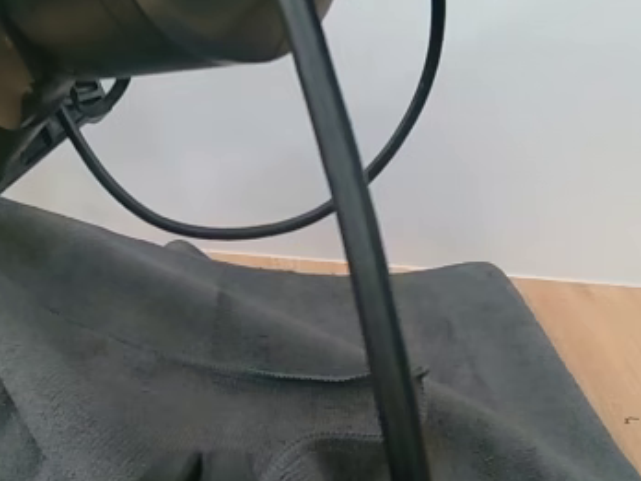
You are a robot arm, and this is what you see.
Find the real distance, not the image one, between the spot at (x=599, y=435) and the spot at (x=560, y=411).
about 2.1 cm

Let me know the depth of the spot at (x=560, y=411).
about 35.7 cm

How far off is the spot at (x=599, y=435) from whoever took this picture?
about 34.3 cm

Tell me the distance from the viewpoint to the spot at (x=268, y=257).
about 49.1 cm

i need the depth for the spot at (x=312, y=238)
about 48.8 cm

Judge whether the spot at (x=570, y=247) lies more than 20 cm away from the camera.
yep

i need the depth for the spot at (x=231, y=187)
about 47.1 cm

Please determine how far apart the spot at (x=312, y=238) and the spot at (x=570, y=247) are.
about 17.2 cm

